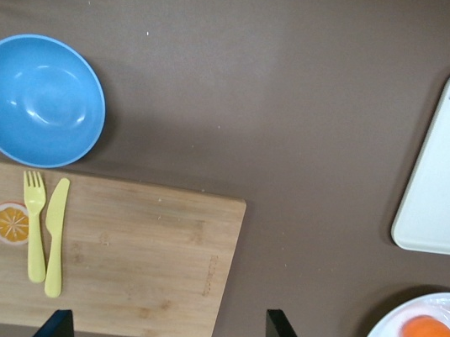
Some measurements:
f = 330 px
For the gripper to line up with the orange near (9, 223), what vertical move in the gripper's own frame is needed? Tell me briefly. Just 2 mm up.
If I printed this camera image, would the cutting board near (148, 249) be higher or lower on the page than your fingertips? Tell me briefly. The cutting board near (148, 249) is higher in the camera image.
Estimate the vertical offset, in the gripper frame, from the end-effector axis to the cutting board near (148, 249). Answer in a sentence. Go 38 mm down.
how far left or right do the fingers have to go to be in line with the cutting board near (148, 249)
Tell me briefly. About 48 mm to the left.
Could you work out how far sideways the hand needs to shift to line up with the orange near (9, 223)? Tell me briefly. 220 mm to the left, roughly.
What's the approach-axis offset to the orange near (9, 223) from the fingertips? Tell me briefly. Estimated 247 mm.
